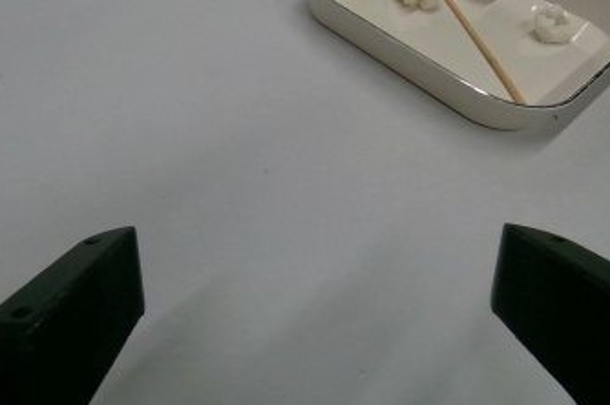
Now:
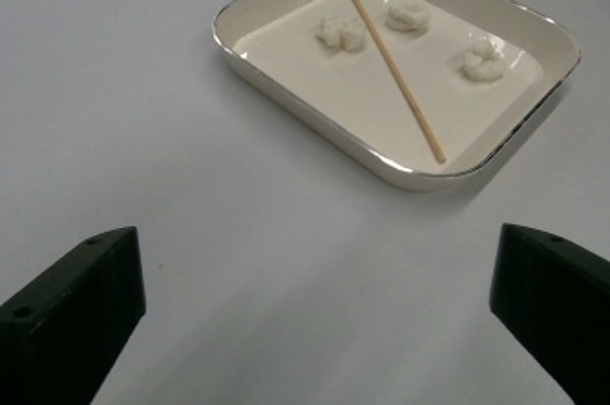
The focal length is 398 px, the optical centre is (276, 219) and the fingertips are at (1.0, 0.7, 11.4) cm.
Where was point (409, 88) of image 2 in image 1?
[484, 43]
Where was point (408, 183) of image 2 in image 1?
[491, 117]
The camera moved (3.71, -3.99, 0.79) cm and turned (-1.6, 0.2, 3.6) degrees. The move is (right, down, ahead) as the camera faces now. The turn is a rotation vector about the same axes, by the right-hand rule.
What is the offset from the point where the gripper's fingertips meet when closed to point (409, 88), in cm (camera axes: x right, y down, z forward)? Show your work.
Same point in image 1: (484, 43)
Lens distortion: small
Without the rotation = (484, 43) rotated by (1.6, -0.2, -3.6) degrees = (473, 17)
Shift in y = 17 - 88 = -71 px
Pixels from centre = 17 - 219 = -202 px
Depth = (focal length · move down - pixels from centre · move ahead) / shift = (398 · (-3.99) - (-202) · 0.79) / (-71) = (-1588.02 - (-159.58)) / (-71) = -1428.44 / (-71) = 20.1 cm
Right of the camera = (x - centre x) · depth / focal length = (409 - 276) · 20.1 / 398 = 6.7 cm
Down from the camera = (y - centre y) · depth / focal length = (88 - 219) · 20.1 / 398 = -6.6 cm
From the fingertips = (right, down, depth) - fingertips = (6.7, -6.6, 20.1) - (1.0, 0.7, 11.4) = (5.7, -7.3, 8.7) cm
If I closed now, would that point be between the fingertips? no
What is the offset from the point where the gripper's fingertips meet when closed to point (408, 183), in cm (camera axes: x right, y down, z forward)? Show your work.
Same point in image 1: (491, 117)
Lens distortion: small
Without the rotation = (491, 117) rotated by (1.6, -0.2, -3.6) degrees = (484, 92)
Shift in y = 92 - 183 = -91 px
Pixels from centre = 92 - 219 = -127 px
Depth = (focal length · move down - pixels from centre · move ahead) / shift = (398 · (-3.99) - (-127) · 0.79) / (-91) = (-1588.02 - (-100.33)) / (-91) = -1487.69 / (-91) = 16.3 cm
Right of the camera = (x - centre x) · depth / focal length = (408 - 276) · 16.3 / 398 = 5.4 cm
Down from the camera = (y - centre y) · depth / focal length = (183 - 219) · 16.3 / 398 = -1.5 cm
From the fingertips = (right, down, depth) - fingertips = (5.4, -1.5, 16.3) - (1.0, 0.7, 11.4) = (4.4, -2.2, 4.9) cm
If I closed now, would that point be between the fingertips? no
